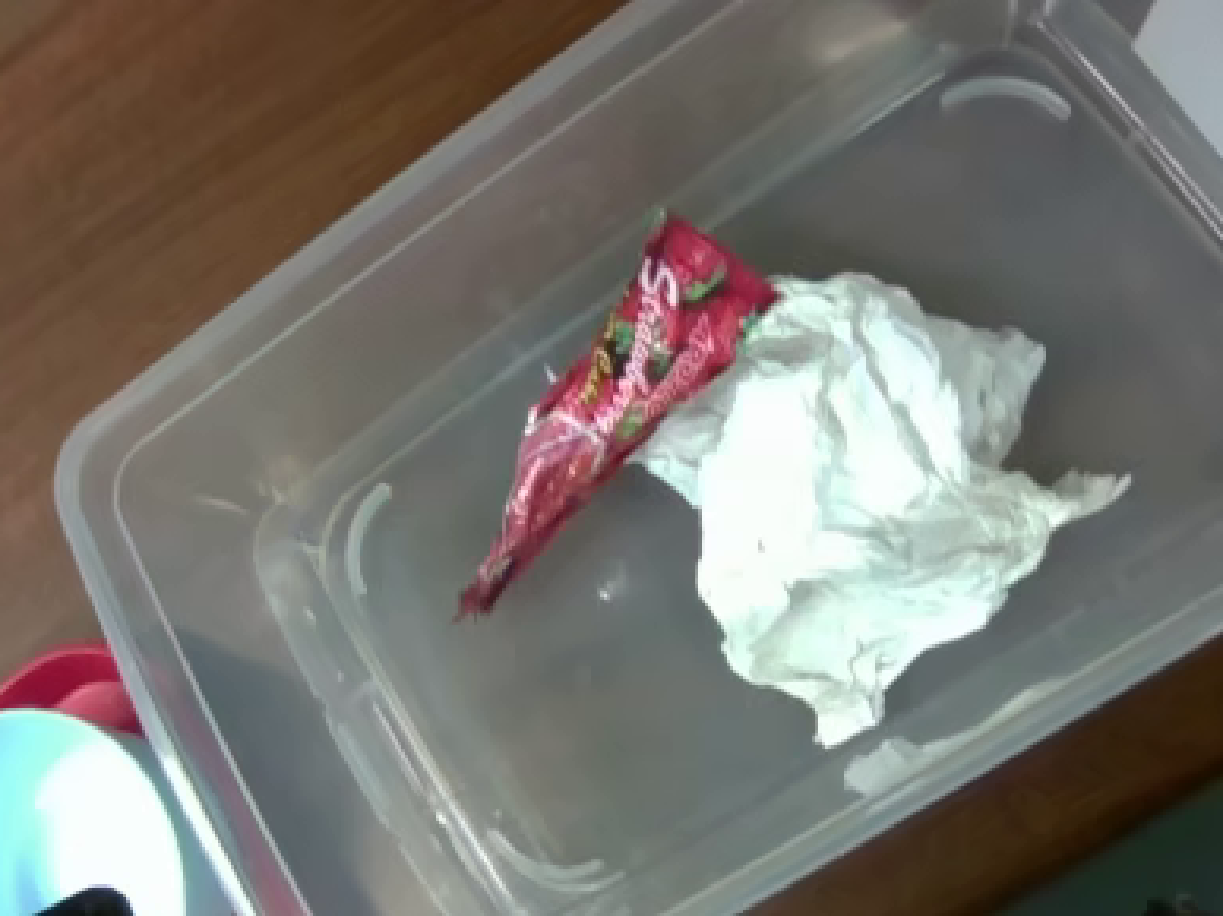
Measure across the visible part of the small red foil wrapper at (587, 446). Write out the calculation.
Physical size ~ 13.4 cm
Endpoints: (470, 614), (724, 252)
Size in the image = sqrt((724 - 470)**2 + (614 - 252)**2) = 442 px
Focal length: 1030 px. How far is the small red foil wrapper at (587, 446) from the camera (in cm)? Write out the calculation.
Depth = focal length * physical size / size in the image = 1030 * 13.4 / 442 = 31.2 cm
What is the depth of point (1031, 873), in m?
0.30
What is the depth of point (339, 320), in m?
0.28
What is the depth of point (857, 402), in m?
0.27
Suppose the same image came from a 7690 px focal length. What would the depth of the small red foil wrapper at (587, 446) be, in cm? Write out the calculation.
Depth = focal length * physical size / size in the image = 7690 * 13.4 / 442 = 233.1 cm
